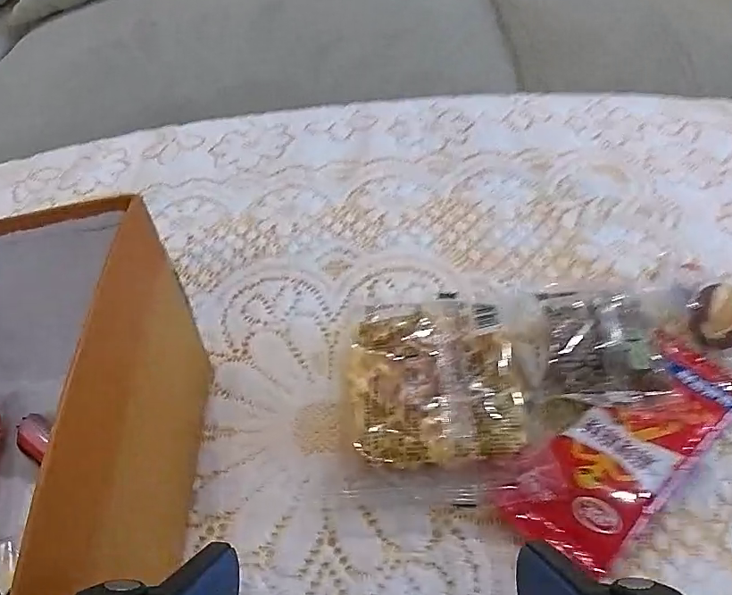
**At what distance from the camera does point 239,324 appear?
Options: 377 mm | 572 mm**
377 mm

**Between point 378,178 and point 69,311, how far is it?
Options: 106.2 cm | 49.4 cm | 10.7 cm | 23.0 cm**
23.0 cm

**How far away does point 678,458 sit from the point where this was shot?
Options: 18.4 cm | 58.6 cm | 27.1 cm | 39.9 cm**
27.1 cm

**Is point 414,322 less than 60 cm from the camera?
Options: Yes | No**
Yes

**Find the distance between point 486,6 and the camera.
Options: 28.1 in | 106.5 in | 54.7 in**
28.1 in

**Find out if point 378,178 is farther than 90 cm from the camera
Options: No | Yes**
No

